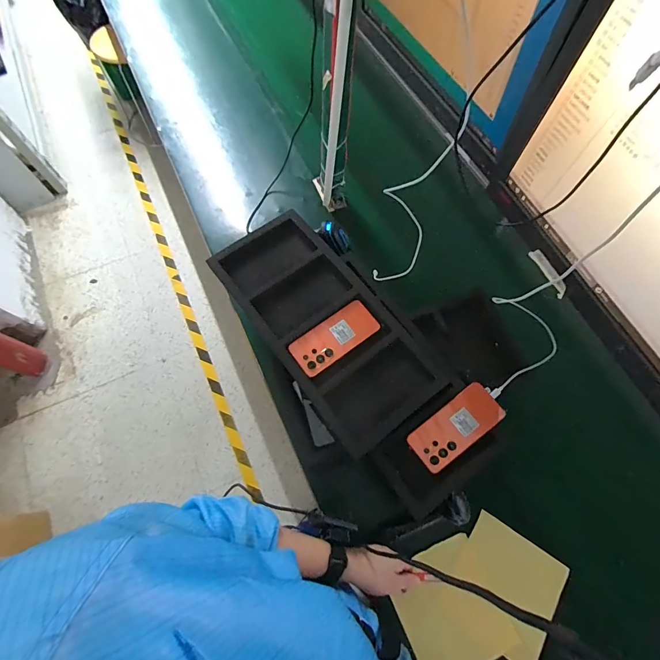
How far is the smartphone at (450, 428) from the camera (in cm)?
62.5
